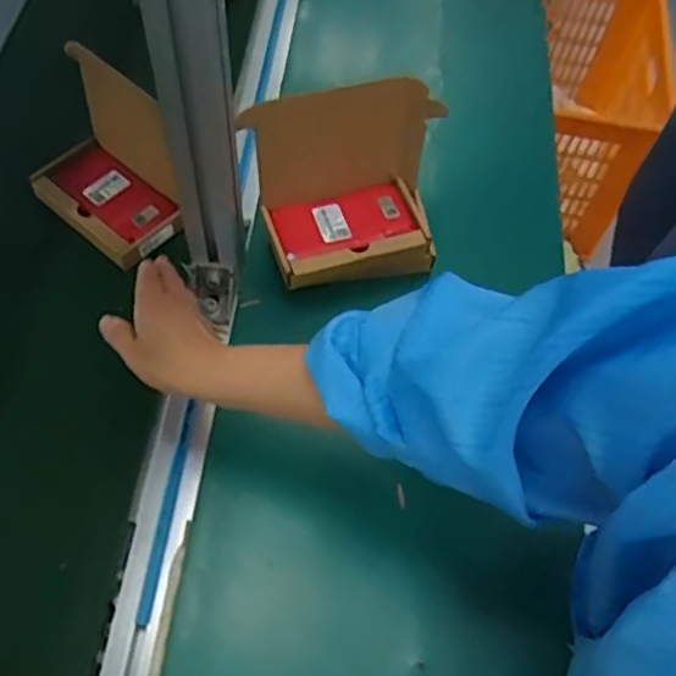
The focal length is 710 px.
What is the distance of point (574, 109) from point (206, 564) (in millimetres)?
2013

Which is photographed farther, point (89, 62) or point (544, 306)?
point (89, 62)

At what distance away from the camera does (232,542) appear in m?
0.53

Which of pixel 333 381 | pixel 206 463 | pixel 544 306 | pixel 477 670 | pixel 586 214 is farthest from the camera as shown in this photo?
pixel 586 214

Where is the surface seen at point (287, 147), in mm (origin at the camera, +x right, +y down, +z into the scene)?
(-49, -184, 682)

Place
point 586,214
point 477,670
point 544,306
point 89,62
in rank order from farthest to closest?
point 586,214, point 89,62, point 477,670, point 544,306

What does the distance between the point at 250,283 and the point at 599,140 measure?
1.12 metres

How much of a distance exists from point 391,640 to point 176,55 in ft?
1.37

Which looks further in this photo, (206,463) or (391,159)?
(391,159)

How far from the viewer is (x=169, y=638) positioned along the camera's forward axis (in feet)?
1.62

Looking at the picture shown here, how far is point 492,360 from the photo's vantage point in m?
0.35

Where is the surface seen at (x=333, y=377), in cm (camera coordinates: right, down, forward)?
(-0.2, 2.3, 41.1)

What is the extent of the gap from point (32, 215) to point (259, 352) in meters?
0.41

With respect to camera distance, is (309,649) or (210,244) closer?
(309,649)

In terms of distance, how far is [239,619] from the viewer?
1.650 feet

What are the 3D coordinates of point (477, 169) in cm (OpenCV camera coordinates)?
(17.4, -21.0, 88.1)

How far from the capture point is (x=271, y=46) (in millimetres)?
787

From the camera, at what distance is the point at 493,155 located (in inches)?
34.14

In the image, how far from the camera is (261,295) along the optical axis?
2.166ft

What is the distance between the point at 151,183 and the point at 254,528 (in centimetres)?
35.0

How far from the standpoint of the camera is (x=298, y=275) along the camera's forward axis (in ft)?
1.97

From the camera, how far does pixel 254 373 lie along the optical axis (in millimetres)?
466

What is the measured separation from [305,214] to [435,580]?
32.8 cm
